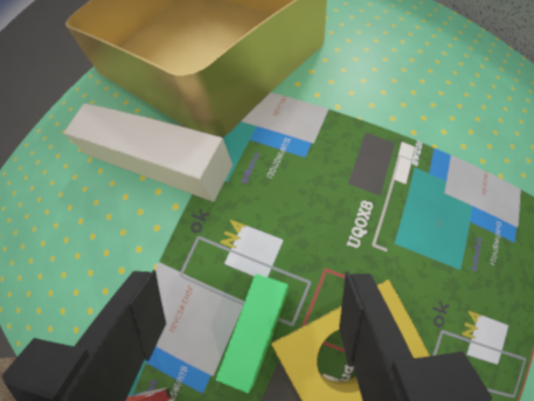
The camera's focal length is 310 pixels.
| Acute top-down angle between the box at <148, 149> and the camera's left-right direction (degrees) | 23 deg |
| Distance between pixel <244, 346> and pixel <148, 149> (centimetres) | 16.5cm |
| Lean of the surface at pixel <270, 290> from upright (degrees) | 90 deg |
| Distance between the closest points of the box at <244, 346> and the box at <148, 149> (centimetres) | 7.6cm |
